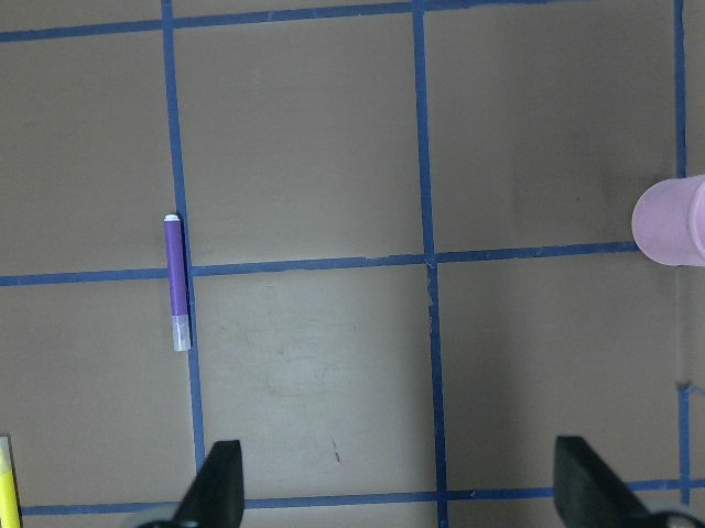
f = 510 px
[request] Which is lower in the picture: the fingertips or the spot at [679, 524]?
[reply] the spot at [679, 524]
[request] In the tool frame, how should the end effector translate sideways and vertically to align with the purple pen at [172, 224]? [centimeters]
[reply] left by 19.1 centimeters; up by 5.9 centimeters
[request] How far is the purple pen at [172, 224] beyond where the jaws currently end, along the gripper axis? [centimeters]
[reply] 33.9 centimeters
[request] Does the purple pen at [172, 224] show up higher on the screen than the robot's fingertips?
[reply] yes
